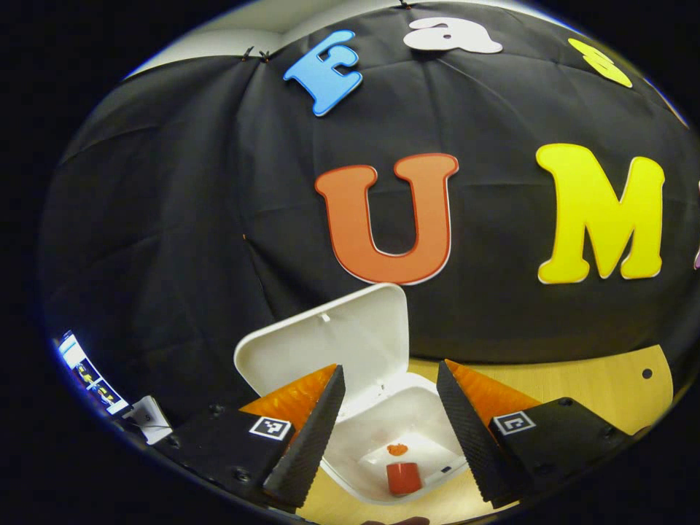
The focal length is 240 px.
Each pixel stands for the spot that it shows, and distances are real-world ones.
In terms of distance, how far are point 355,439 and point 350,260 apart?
410 mm

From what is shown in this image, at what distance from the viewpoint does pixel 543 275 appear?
31.7cm

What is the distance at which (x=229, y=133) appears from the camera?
0.571m

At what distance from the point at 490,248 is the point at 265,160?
61.4 cm

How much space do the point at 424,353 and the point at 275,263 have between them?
0.494 m

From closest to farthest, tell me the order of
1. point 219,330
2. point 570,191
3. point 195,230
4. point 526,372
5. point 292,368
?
point 292,368, point 570,191, point 526,372, point 195,230, point 219,330

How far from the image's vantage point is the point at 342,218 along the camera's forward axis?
506 millimetres

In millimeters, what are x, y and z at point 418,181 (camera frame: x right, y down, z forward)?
(123, -175, 404)

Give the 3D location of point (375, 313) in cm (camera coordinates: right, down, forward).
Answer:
(2.6, 6.1, 23.6)

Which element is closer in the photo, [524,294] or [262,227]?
[524,294]

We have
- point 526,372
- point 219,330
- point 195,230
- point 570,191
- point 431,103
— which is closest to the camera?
point 570,191

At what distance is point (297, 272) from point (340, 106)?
19.45 inches

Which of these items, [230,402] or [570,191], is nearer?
[570,191]

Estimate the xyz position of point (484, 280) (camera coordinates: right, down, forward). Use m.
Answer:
(0.256, 0.039, 0.392)

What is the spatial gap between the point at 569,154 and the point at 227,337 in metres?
0.983

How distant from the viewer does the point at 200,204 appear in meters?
0.558

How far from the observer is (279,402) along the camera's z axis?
3.69 inches

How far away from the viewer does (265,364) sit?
0.576 feet

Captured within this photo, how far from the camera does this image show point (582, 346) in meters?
0.315

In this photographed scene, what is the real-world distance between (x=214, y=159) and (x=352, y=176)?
18.26 inches

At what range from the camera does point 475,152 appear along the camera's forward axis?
33.1 centimetres

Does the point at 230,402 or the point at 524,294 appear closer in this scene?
the point at 524,294

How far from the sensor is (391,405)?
0.273m
